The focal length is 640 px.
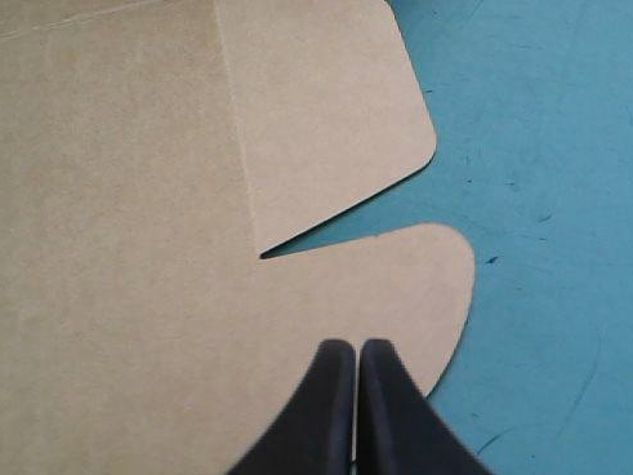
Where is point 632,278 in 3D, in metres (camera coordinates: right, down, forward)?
(0.139, 0.018, 0.277)

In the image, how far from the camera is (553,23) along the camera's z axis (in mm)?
342

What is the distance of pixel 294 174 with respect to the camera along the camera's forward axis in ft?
1.039

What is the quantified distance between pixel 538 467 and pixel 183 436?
142 millimetres

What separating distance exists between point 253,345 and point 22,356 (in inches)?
3.99

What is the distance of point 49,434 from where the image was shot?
10.78 inches

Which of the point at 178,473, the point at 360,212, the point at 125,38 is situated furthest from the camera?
the point at 125,38

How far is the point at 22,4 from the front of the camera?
0.385 metres

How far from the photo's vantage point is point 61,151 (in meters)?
0.335

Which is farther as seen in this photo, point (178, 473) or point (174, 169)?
point (174, 169)

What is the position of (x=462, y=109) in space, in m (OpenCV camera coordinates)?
(0.075, -0.066, 0.324)

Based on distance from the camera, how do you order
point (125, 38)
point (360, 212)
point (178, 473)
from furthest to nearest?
point (125, 38)
point (360, 212)
point (178, 473)

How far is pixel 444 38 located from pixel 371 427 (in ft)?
0.970

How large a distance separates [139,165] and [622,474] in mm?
257

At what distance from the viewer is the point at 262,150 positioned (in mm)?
324

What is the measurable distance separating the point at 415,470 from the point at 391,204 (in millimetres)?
233

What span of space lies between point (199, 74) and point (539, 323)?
0.715 feet

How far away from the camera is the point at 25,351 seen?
291 mm

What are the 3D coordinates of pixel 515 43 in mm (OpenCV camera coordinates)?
(107, -105, 339)

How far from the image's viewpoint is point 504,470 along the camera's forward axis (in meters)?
0.250

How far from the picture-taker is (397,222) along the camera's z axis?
0.984 ft

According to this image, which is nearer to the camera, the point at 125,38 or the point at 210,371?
the point at 210,371

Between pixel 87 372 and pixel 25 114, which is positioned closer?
pixel 87 372
